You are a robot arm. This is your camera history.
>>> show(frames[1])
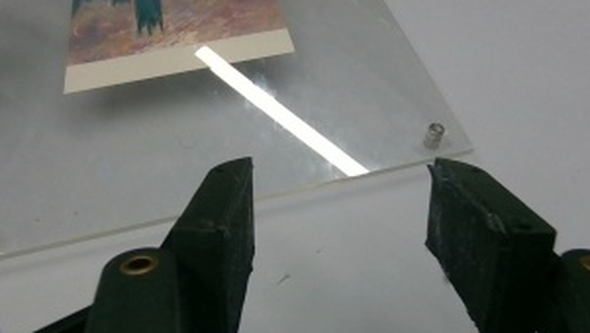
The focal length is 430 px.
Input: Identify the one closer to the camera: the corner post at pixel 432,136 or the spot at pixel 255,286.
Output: spot at pixel 255,286
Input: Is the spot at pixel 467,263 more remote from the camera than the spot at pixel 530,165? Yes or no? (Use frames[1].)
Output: no
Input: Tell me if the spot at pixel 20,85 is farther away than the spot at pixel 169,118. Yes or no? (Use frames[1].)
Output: yes
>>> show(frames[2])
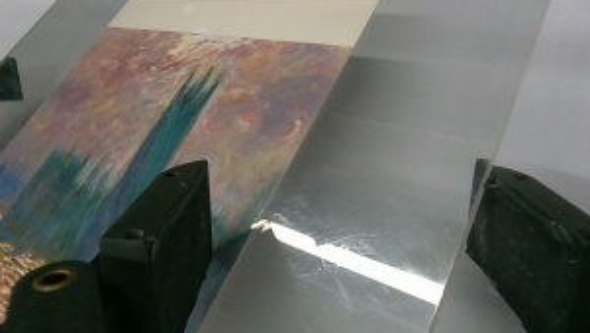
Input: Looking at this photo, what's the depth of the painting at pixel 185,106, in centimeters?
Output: 14.2
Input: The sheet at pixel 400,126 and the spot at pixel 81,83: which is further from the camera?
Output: spot at pixel 81,83
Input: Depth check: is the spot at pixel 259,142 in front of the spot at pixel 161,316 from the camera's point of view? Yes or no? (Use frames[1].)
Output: no
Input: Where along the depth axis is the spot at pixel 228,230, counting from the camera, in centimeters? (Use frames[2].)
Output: 9.2
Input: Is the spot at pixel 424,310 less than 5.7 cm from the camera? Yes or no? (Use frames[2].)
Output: no
